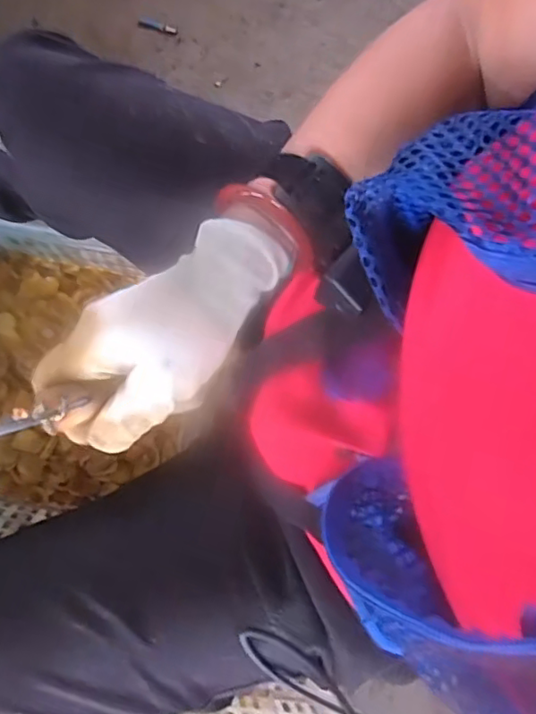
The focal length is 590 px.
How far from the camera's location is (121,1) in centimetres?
88.2

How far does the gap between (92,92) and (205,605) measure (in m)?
0.39

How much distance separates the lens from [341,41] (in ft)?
2.98

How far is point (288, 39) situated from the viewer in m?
0.90

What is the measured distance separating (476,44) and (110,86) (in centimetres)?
24.2

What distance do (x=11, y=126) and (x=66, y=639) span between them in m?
0.37

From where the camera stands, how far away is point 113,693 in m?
0.46

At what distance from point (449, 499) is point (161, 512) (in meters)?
0.31

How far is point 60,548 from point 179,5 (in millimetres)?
835

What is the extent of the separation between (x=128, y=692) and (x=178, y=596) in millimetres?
72

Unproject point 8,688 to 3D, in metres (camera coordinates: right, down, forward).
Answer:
(-0.193, 0.237, 0.453)

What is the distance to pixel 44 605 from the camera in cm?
45.6

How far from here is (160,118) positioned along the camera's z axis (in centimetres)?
40.4

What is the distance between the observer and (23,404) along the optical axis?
0.74 m

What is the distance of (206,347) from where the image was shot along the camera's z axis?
0.30m

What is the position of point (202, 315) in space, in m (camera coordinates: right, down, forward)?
(-0.035, -0.023, 0.297)

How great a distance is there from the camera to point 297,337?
40.8 centimetres

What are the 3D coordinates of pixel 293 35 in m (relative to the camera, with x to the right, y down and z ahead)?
(0.041, -0.528, 0.905)
